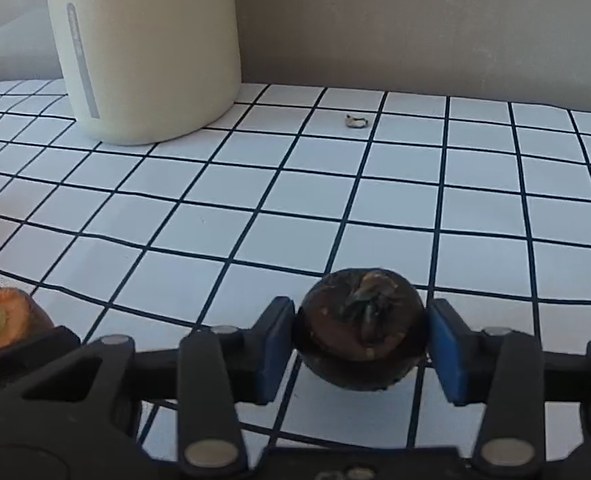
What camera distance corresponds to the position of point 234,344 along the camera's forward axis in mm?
102

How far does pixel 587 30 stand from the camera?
0.308m

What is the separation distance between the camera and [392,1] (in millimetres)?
344

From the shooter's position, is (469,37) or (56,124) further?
(56,124)

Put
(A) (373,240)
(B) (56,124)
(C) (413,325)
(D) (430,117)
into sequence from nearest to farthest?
(C) (413,325)
(A) (373,240)
(D) (430,117)
(B) (56,124)

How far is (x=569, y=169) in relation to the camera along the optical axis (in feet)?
0.906

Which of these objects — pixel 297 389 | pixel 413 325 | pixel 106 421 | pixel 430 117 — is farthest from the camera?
pixel 430 117

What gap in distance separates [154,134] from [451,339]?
27.4cm

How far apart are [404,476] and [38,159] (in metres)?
0.357

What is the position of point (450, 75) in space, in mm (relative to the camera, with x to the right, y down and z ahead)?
(120, -129, 368)

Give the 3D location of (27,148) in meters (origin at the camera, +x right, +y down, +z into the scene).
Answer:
(-0.211, -0.065, 0.349)

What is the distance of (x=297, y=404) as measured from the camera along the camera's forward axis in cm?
18.2

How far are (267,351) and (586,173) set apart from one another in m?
0.256

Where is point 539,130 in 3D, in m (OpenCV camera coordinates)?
(0.167, -0.074, 0.313)

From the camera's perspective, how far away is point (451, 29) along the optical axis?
0.345 m

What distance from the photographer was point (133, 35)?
28.0cm

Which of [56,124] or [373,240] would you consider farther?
[56,124]

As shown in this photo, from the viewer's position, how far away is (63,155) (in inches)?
13.17

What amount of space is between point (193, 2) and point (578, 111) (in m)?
0.304

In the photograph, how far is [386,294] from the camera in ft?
0.436

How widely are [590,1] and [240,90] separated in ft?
0.926

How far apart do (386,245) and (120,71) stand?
0.196 m

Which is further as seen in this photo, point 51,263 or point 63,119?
point 63,119
